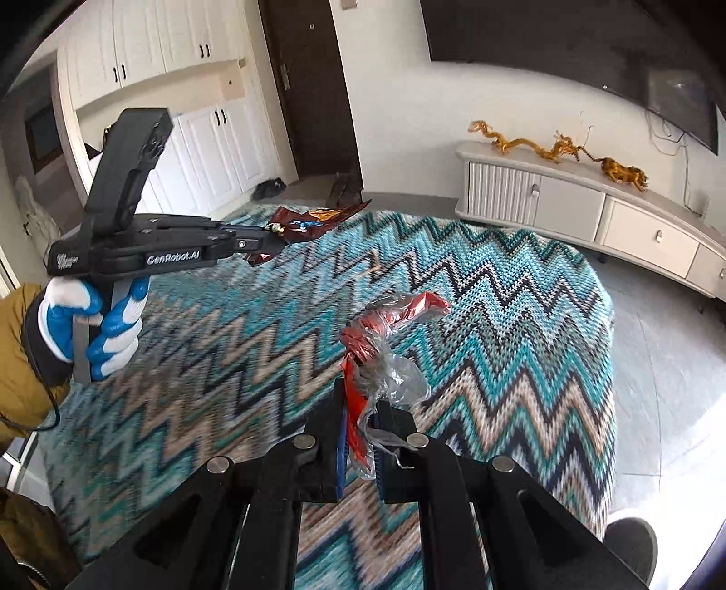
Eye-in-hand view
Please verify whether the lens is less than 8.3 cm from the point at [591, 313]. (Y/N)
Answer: N
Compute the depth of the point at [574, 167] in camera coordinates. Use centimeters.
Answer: 76.0 cm
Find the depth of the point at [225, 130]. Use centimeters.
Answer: 163.4 cm
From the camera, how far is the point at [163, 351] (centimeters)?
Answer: 25.1 cm
